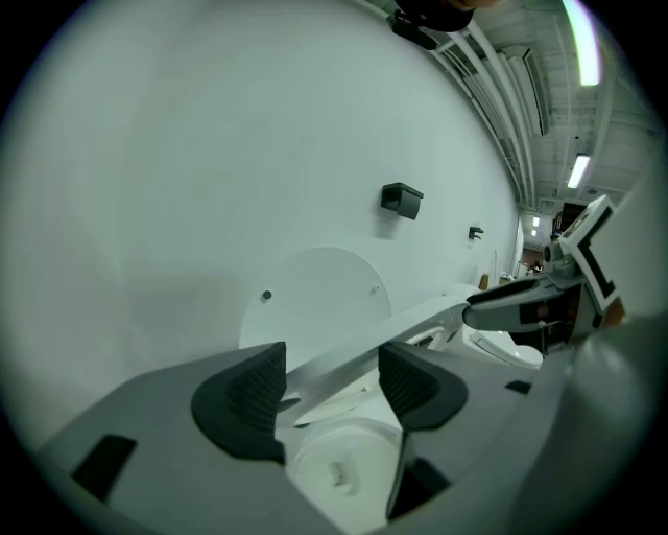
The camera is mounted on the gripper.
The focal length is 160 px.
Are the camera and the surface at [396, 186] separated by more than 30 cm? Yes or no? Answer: yes
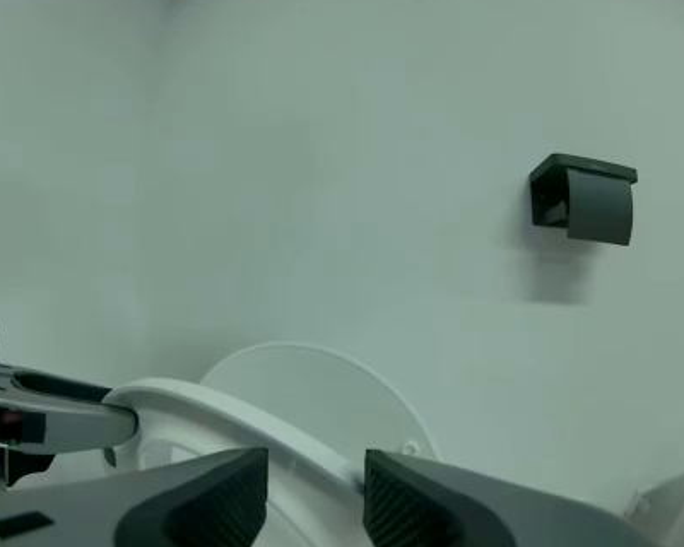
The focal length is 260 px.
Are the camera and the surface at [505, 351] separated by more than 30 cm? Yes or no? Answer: yes
